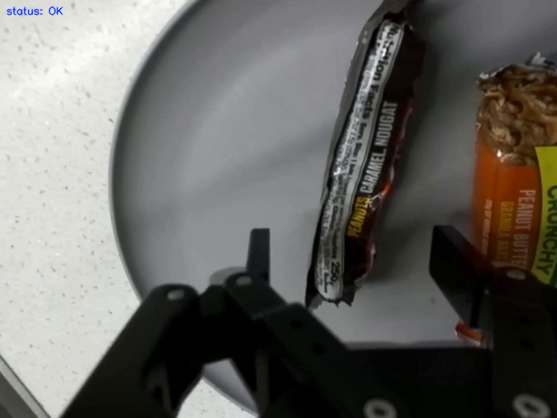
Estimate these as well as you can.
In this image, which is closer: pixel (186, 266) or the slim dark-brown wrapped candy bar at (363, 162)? the slim dark-brown wrapped candy bar at (363, 162)
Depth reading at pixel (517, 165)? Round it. approx. 15 cm
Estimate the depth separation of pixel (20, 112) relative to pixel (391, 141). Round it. approx. 7 cm
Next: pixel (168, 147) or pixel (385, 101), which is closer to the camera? pixel (385, 101)
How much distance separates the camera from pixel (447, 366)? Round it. approx. 9 cm
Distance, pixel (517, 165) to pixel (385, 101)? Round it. approx. 5 cm
